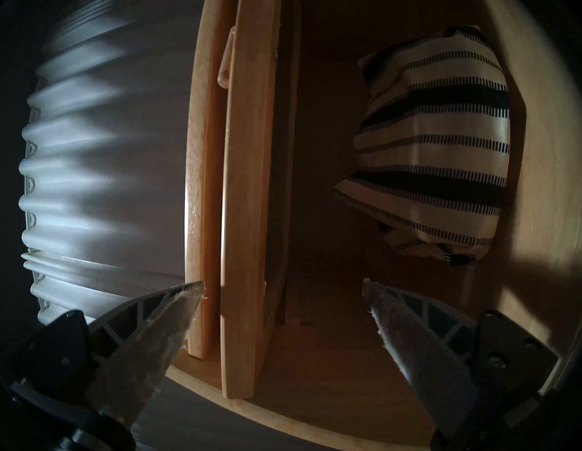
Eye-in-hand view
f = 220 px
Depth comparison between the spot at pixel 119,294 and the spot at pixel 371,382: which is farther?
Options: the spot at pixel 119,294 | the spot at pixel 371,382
the spot at pixel 119,294
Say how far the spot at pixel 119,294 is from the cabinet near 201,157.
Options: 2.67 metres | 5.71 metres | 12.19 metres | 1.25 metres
1.25 metres
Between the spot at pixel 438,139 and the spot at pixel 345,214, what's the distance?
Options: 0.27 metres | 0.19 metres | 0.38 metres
0.27 metres
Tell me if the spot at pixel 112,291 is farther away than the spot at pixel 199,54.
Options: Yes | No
Yes
